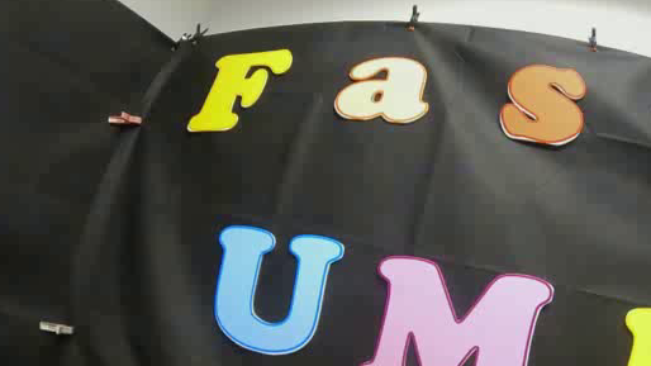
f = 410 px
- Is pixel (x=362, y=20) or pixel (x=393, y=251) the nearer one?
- Pixel (x=393, y=251).
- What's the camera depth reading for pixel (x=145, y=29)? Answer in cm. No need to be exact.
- 132 cm.
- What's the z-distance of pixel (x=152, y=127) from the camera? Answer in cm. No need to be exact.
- 132 cm.
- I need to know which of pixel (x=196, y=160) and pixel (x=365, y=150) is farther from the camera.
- Pixel (x=196, y=160).
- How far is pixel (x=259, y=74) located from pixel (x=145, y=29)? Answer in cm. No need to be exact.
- 56 cm.
